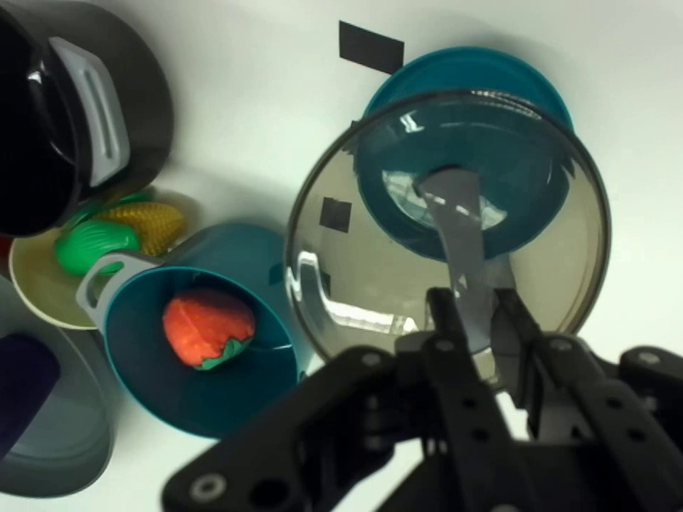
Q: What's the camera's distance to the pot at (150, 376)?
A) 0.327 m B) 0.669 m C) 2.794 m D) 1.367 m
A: A)
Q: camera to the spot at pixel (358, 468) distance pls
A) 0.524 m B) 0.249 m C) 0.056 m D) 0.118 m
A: D)
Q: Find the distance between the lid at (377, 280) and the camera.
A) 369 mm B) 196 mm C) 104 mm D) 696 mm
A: B)
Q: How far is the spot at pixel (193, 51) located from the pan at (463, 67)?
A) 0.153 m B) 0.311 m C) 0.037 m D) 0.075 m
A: A)
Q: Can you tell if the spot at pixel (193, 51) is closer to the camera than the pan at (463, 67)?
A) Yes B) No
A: B)
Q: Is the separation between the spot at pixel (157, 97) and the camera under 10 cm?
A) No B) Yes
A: A)
